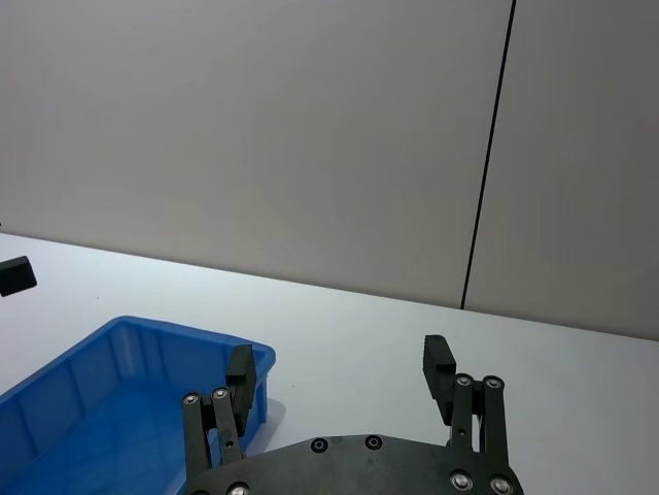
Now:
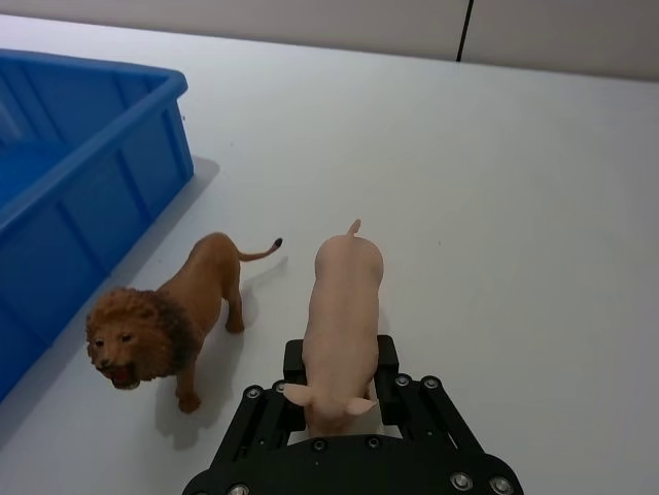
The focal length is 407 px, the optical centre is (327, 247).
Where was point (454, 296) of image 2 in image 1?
out of view
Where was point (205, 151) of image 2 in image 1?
[273, 392]
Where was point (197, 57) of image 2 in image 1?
[259, 298]
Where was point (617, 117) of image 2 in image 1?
[591, 366]
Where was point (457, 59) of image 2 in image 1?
[461, 306]
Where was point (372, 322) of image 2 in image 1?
out of view
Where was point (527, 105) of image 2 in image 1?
[519, 353]
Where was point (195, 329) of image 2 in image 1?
out of view
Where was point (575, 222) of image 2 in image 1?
[569, 472]
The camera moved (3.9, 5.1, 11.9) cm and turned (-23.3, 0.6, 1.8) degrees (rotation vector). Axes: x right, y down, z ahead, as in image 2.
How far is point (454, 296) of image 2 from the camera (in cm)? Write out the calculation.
Same point in image 1: out of view, so can't triangulate
Depth ≈ 22.6 cm
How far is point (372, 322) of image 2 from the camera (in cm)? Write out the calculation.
Same point in image 1: out of view, so can't triangulate
Depth ≈ 16.0 cm
